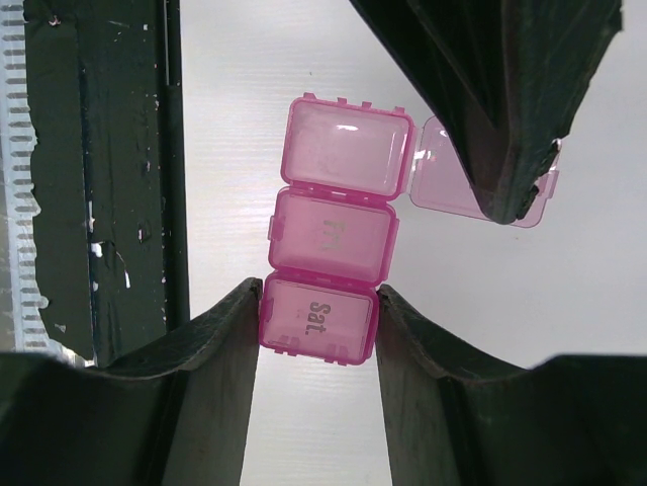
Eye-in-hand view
Operator: How far does the camera sit from pixel <322, 250>?
Robot: Roughly 12.8 centimetres.
Operator: Tell me how far into the scene pixel <442, 292> sits, measured from the camera.
Robot: Roughly 30.7 centimetres.
Operator: Pixel <219, 453> nearer to the lens than pixel <160, 271>? Yes or no?
Robot: Yes.
